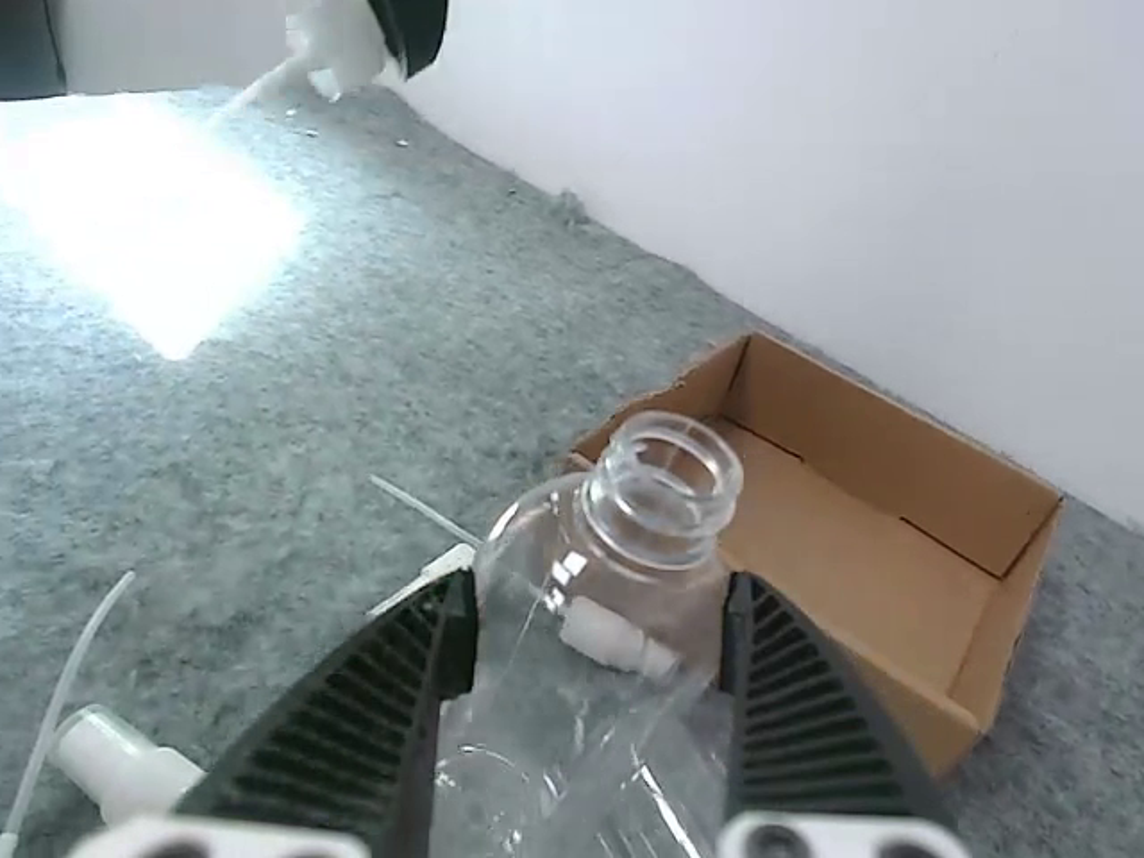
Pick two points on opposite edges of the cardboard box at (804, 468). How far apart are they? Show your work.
Physical size ≈ 16.3 cm
Endpoints: (690, 370), (1015, 648)
Apparent size = √((1015 - 690)² + (648 - 370)²) = 428 px
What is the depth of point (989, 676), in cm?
26.7
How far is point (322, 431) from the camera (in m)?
0.331
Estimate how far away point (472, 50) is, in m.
0.589
